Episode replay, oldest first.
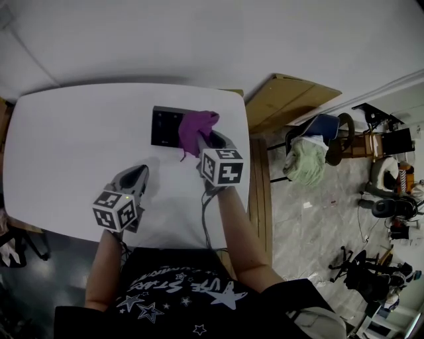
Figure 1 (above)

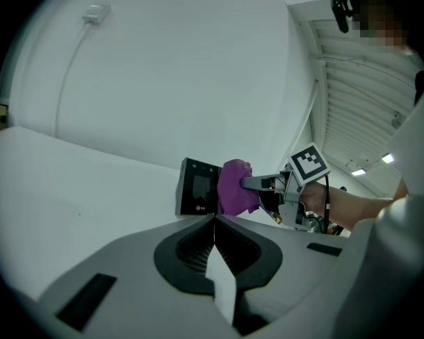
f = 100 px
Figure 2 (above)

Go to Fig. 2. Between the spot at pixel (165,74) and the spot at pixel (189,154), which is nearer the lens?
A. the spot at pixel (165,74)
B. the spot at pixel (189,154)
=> A
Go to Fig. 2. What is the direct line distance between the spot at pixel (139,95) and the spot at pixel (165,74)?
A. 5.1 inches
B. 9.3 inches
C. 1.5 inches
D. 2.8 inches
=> A
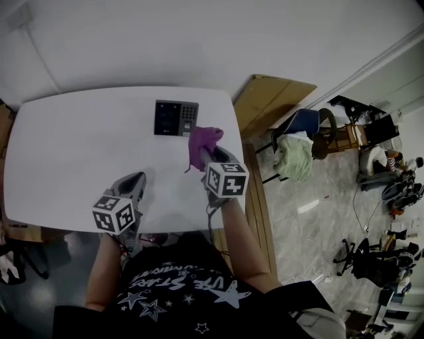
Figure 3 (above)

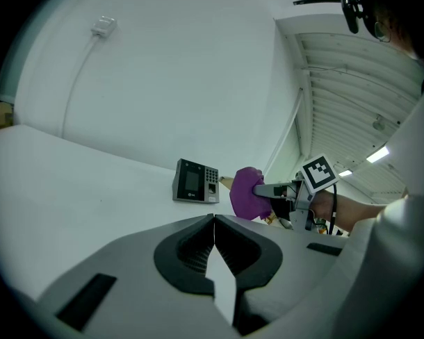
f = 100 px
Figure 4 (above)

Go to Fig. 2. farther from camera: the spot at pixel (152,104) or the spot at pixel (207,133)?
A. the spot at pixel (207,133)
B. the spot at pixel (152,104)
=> A
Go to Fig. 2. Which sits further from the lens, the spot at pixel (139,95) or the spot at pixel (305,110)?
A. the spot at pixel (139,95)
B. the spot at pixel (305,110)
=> B
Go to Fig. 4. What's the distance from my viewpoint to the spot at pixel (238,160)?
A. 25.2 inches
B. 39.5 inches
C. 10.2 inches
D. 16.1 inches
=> B
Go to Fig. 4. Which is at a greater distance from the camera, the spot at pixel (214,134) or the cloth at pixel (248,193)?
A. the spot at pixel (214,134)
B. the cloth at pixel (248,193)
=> A
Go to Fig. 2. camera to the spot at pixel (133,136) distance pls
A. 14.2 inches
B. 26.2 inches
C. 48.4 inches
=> A
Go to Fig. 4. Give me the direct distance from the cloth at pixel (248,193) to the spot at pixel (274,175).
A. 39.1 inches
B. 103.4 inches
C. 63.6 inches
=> B
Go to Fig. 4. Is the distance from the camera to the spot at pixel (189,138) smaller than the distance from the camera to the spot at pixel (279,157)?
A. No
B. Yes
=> B
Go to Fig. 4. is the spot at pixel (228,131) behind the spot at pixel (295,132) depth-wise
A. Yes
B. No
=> B
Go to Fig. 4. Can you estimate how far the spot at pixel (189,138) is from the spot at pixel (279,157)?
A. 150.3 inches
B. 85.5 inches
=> B
